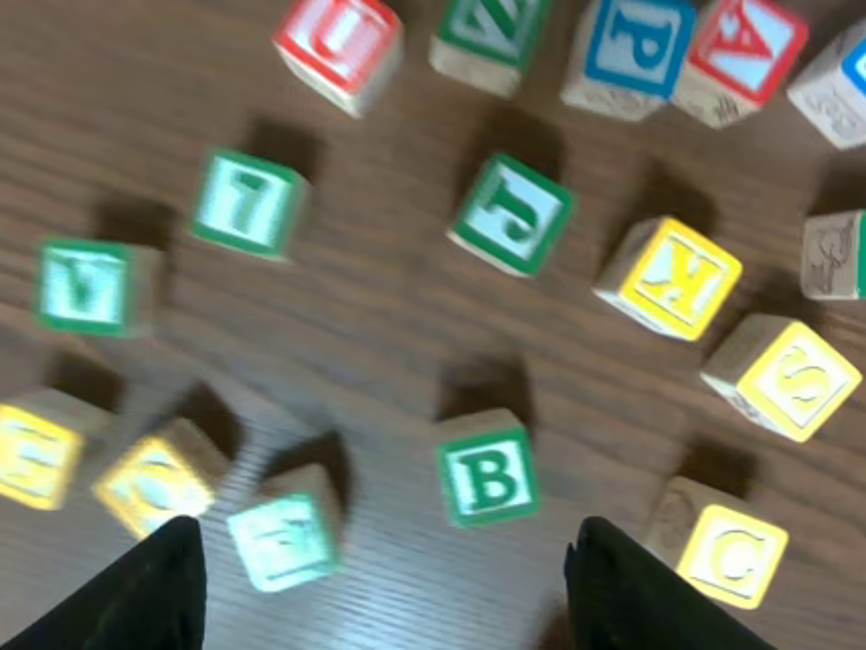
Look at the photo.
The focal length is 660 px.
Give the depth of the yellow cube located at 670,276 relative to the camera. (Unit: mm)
211 mm

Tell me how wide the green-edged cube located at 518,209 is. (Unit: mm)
32 mm

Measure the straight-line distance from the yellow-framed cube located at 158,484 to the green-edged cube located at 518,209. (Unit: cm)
15.1 cm

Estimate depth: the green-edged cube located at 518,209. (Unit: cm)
21.1 cm

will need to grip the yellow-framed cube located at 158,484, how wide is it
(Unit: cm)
4.1 cm

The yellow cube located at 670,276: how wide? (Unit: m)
0.036 m

